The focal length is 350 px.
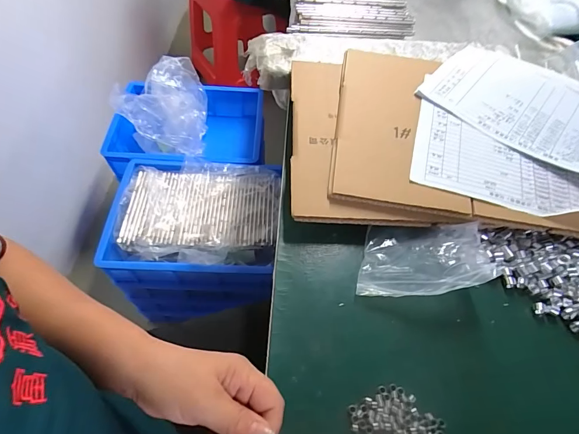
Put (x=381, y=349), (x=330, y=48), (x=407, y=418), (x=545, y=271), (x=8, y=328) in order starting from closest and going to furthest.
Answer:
(x=8, y=328) → (x=407, y=418) → (x=381, y=349) → (x=545, y=271) → (x=330, y=48)

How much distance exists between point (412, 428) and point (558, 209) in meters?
0.308

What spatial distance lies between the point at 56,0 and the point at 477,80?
1.381 m

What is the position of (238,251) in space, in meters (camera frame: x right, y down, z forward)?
(-0.118, 0.080, 0.803)

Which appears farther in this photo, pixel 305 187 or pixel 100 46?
pixel 100 46

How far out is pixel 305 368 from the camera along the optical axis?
33.4 centimetres

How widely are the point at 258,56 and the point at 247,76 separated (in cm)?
6.3

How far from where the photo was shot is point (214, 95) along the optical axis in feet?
3.637

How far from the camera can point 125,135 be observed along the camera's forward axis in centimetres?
101.1

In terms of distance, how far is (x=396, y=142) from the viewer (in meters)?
0.453

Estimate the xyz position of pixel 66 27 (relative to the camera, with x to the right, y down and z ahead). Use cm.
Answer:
(-80.8, -69.0, 125.8)

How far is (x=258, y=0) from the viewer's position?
1.280 meters

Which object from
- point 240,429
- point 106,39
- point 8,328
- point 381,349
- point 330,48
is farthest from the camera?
point 106,39

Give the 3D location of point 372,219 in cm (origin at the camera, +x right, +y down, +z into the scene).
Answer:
(9.7, 0.2, 40.6)

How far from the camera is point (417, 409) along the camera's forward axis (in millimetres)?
318

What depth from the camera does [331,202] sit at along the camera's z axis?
415mm

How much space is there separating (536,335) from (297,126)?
0.371 m

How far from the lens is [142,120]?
35.90 inches

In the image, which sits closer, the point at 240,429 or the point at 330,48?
the point at 240,429

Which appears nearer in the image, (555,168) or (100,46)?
(555,168)

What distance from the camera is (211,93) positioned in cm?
110.3

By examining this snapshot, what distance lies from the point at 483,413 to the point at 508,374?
5.2cm

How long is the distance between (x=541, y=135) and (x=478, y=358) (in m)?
0.315
